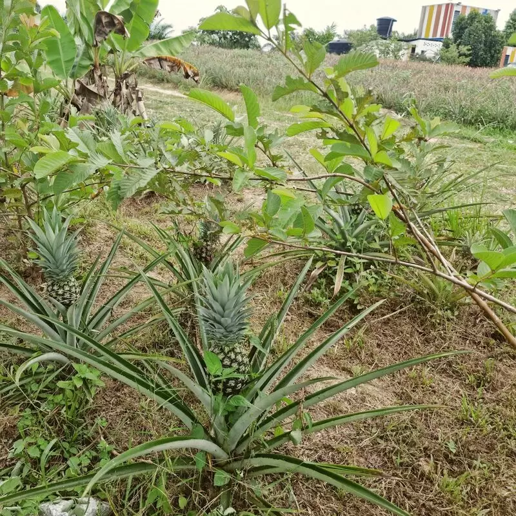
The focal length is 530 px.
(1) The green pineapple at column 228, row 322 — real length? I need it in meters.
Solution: About 0.31 m.
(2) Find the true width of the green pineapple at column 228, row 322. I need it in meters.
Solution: About 0.11 m.
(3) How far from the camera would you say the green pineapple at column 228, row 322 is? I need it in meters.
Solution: About 1.27 m.
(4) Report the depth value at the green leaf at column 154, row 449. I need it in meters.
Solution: About 1.20 m.
